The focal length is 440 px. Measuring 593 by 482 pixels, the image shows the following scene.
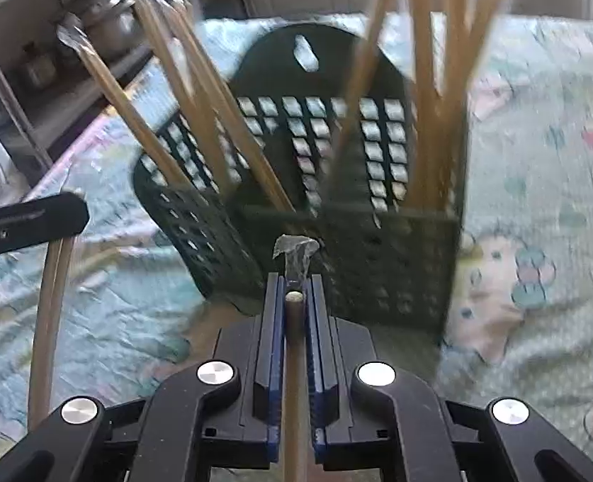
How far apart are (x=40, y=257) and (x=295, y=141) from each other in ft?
0.94

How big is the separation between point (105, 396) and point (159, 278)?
0.10 metres

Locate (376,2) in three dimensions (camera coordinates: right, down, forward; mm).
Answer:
(37, -108, 175)

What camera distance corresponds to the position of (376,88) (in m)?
0.21

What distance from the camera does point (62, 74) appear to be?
43.03 inches

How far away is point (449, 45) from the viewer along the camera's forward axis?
17.1 cm

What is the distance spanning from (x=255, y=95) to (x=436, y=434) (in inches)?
8.68

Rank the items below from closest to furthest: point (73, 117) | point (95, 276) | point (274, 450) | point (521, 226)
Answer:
1. point (274, 450)
2. point (521, 226)
3. point (95, 276)
4. point (73, 117)

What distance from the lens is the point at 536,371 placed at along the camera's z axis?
0.710 ft

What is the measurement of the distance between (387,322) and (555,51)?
39.0 cm

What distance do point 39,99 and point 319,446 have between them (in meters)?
1.25

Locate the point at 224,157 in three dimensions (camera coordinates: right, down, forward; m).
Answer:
(-0.045, -0.052, 0.268)

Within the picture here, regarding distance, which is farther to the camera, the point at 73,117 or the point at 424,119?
the point at 73,117

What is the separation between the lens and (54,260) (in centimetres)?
16.2

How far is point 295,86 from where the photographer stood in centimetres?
23.2

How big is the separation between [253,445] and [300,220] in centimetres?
14.1

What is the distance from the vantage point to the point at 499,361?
0.745ft

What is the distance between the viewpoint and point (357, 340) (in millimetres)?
100

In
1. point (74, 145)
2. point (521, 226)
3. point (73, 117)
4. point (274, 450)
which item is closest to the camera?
point (274, 450)

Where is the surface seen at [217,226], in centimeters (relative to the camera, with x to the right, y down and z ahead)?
(-4.3, -0.8, 23.7)

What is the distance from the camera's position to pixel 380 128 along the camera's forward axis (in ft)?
0.76

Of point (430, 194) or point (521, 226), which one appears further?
point (521, 226)

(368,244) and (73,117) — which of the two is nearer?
(368,244)
